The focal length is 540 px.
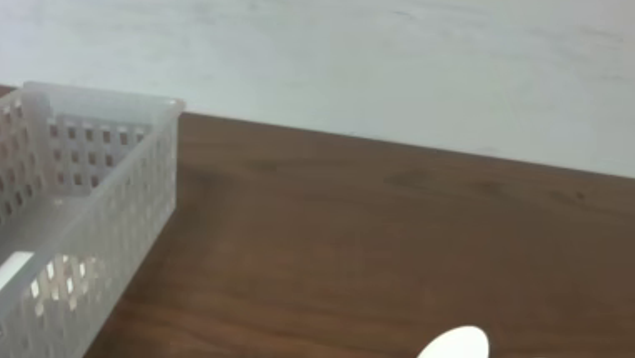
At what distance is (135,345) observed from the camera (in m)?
0.33

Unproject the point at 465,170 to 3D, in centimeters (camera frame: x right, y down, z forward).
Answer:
(16.1, -0.9, 57.1)

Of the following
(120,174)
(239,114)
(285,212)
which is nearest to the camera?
(120,174)

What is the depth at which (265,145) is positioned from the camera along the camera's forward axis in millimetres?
586

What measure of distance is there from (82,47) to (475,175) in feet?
1.47

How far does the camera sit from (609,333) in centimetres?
35.2

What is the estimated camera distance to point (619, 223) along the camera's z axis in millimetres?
490

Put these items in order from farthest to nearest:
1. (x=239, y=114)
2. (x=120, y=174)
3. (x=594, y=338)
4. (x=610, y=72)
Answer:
(x=239, y=114) > (x=610, y=72) > (x=594, y=338) > (x=120, y=174)

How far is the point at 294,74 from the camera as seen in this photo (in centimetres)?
59.8

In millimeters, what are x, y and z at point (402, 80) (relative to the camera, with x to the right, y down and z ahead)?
(93, -105, 581)

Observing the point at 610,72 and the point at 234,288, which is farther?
the point at 610,72

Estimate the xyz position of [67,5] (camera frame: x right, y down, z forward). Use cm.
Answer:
(-25.7, -17.9, 60.7)

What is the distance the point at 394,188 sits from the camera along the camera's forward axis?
0.52 m

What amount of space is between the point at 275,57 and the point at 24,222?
0.959 ft

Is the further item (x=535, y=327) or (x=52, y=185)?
(x=52, y=185)

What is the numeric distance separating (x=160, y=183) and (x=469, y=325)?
0.24 meters

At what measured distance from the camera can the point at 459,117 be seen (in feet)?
1.93

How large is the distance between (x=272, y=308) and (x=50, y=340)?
0.435 ft

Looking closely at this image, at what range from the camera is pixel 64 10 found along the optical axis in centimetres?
61.1

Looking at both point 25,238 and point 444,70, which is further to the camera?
point 444,70

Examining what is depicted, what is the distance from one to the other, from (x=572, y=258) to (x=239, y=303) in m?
0.28

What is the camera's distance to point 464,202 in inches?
19.92

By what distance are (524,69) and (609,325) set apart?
0.960 feet
